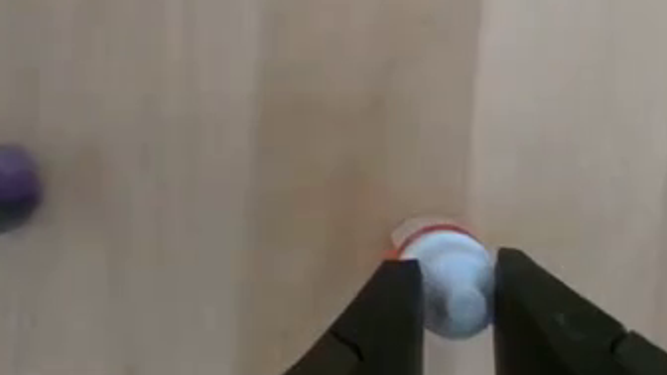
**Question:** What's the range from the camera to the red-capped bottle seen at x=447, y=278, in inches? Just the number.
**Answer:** 3.9

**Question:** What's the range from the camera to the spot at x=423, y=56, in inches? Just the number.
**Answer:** 5.6

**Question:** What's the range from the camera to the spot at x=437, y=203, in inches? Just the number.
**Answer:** 5.6

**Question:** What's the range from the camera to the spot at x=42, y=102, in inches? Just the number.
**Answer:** 5.6

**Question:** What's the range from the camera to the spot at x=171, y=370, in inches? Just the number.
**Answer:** 5.7

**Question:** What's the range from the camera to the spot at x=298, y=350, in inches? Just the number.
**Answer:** 5.6

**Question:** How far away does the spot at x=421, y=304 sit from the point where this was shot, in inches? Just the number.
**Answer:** 3.3

